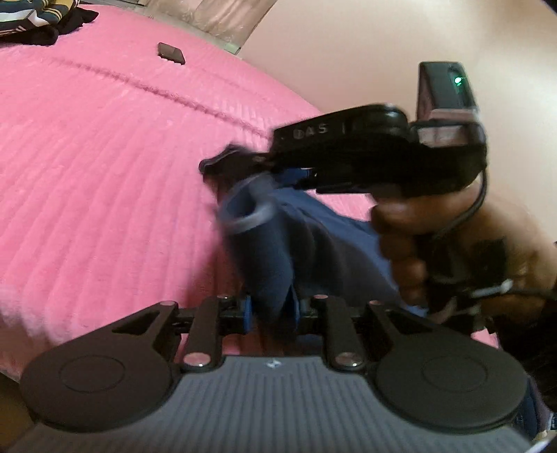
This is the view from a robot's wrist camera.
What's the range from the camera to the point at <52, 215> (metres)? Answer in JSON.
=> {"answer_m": 0.133}
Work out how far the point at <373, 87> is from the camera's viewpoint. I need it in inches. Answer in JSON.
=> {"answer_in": 60.6}
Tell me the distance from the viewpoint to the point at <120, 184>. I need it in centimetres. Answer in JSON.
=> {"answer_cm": 19.0}
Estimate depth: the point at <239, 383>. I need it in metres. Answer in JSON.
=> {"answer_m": 0.057}
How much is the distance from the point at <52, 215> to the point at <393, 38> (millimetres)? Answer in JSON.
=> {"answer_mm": 2010}
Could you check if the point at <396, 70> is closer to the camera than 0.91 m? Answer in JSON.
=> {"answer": false}
